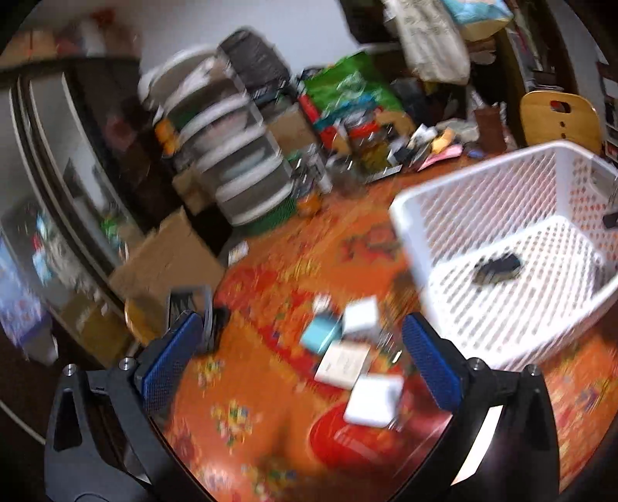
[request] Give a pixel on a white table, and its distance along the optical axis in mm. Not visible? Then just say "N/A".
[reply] N/A
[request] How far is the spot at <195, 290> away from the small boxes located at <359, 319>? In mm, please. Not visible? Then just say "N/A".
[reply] 296 mm
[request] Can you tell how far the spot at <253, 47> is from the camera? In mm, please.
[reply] 800 mm
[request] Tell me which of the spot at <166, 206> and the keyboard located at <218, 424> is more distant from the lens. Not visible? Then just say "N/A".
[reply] N/A
